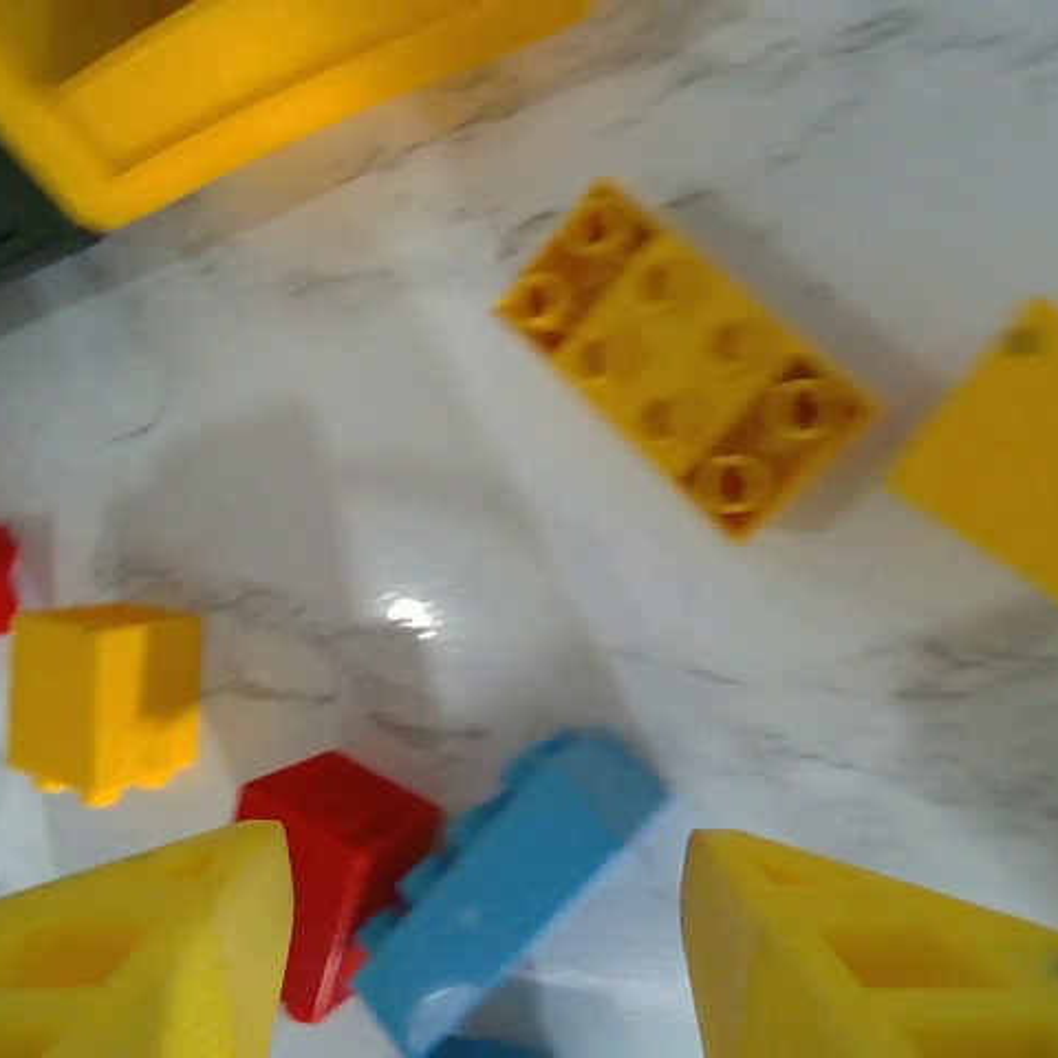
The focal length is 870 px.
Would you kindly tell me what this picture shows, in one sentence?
It shows several colourful toy building bricks seen from a gripper's camera, with part of a yellow container at the top left.
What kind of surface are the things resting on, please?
A white, grey-veined marble-look surface.
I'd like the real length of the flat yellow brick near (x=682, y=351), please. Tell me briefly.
I'd put the flat yellow brick near (x=682, y=351) at 6.2 cm.
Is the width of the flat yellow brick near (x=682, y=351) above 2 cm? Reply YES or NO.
YES
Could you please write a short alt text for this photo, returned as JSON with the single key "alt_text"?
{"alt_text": "Yellow, red and blue toy bricks scattered on a pale marbled surface, with two yellow gripper fingers at the bottom edge."}
